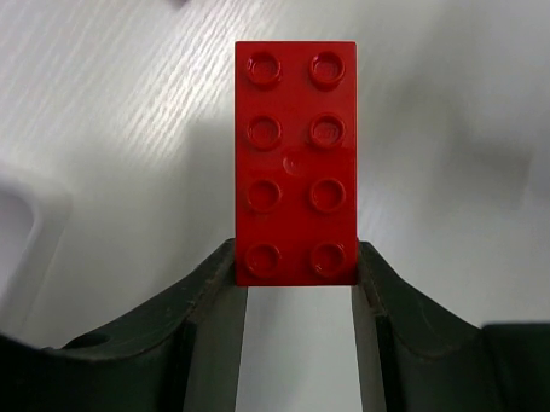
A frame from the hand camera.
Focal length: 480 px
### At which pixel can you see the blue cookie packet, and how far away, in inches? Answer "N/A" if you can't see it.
N/A

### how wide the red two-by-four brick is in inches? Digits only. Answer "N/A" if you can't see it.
1.3

